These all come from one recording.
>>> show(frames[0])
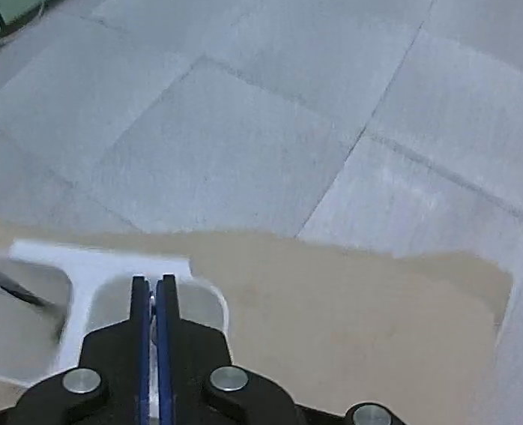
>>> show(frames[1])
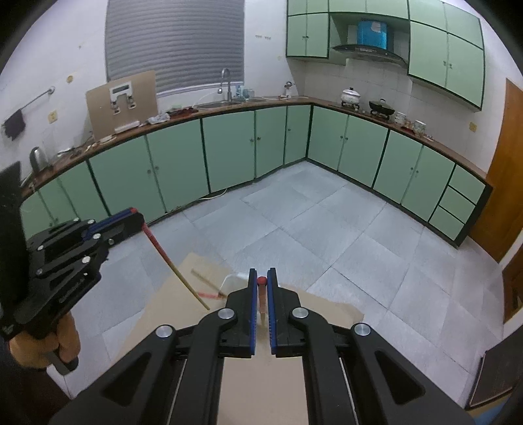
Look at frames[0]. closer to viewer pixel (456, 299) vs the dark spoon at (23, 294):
the dark spoon at (23, 294)
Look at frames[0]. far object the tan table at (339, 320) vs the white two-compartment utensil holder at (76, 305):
the tan table
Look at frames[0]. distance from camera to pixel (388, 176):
40.0 inches
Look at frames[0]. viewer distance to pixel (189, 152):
41.7 inches
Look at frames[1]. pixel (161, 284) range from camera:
43.9 inches
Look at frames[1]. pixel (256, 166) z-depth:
75.9 inches
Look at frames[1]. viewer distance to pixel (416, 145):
52.1 inches
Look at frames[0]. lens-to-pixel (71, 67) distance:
48.3 inches
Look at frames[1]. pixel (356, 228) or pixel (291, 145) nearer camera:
pixel (356, 228)
